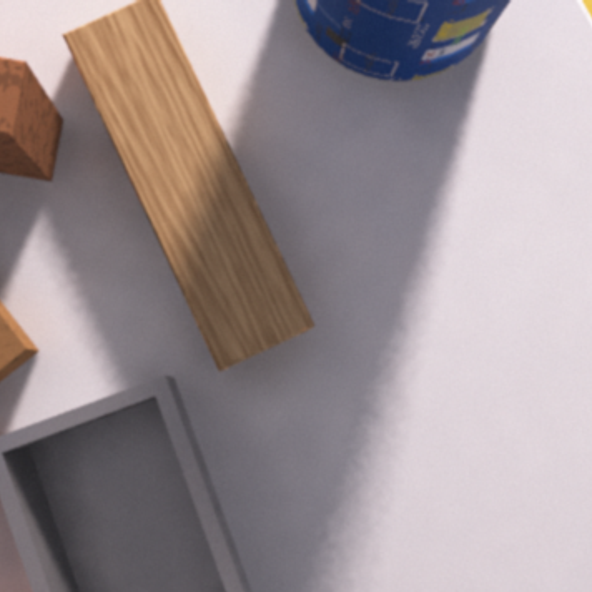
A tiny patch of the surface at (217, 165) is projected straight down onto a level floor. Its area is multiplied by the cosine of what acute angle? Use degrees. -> 0
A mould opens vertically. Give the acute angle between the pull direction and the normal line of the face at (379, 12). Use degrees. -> 90
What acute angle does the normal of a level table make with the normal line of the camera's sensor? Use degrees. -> 6
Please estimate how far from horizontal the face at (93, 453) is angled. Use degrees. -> 0
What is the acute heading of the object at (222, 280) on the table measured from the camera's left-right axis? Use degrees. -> 65
